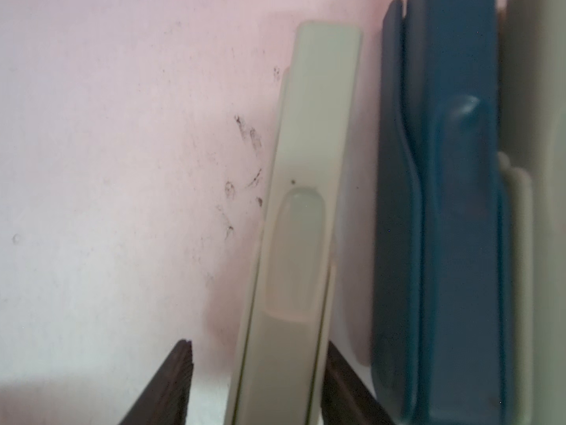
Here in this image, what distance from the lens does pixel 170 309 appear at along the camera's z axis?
10.6 centimetres

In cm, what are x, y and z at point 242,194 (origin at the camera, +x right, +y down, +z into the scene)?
(-1.8, -0.7, 11.1)

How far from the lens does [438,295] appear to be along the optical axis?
0.259ft

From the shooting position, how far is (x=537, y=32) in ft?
0.276

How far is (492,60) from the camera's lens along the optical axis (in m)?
0.085

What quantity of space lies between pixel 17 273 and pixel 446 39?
0.185 m

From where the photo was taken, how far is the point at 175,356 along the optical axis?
0.081m

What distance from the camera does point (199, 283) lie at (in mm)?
108

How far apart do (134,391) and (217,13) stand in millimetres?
158

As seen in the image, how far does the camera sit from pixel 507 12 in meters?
0.094

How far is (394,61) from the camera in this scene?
100 mm

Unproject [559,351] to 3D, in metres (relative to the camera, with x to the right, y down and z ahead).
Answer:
(0.071, 0.034, 0.079)

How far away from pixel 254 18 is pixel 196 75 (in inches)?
1.43

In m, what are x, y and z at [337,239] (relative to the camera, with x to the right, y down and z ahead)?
(0.021, 0.010, 0.110)

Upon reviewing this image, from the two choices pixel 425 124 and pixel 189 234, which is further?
pixel 189 234

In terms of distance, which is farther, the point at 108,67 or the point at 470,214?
the point at 108,67

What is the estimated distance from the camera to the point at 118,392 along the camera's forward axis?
0.338 feet

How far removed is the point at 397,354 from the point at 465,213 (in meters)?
0.043

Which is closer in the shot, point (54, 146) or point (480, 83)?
point (480, 83)

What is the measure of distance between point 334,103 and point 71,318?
13.1 cm

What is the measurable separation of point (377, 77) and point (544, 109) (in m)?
0.055
